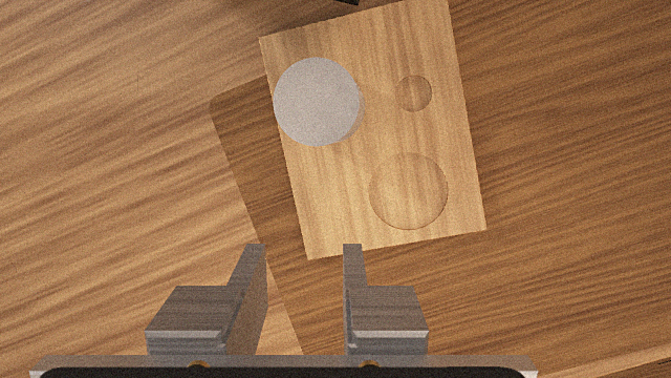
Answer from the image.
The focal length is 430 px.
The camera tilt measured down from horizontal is 79°.
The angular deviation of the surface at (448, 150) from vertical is 90°.
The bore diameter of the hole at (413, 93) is 21 millimeters.
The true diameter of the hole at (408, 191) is 47 millimeters.
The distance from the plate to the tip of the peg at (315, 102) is 48 millimeters.
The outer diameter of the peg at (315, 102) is 42 millimeters.
